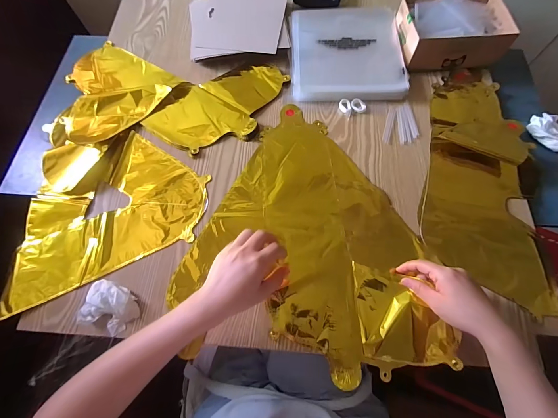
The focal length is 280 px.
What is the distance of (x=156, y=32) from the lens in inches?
24.41

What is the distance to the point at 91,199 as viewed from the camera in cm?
47.7

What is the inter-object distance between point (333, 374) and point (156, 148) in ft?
1.523

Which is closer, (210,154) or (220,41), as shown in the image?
(210,154)

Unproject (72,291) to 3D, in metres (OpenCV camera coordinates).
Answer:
(-0.309, 0.124, 0.423)

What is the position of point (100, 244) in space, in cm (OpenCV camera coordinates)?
(-28.3, 5.6, 44.5)

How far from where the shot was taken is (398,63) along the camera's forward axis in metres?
0.531

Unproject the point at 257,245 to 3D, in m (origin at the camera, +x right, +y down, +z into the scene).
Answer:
(-0.026, 0.047, 0.354)

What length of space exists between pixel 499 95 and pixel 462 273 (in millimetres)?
408

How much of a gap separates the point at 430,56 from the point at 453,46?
0.041 m

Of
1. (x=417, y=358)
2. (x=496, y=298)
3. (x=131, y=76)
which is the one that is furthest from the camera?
(x=131, y=76)

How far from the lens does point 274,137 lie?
507mm

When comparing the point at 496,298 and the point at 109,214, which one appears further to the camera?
the point at 109,214

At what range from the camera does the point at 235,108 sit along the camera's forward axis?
0.528 meters

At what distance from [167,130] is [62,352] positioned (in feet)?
2.348

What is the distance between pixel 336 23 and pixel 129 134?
1.565ft

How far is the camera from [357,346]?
1.245 ft

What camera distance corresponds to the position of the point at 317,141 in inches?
19.90

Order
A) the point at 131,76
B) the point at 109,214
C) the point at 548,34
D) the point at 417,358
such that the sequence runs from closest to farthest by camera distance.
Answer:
the point at 417,358 < the point at 109,214 < the point at 131,76 < the point at 548,34

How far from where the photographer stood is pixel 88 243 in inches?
17.57

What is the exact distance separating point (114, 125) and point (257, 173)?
29.5 cm

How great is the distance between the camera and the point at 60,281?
1.414 feet
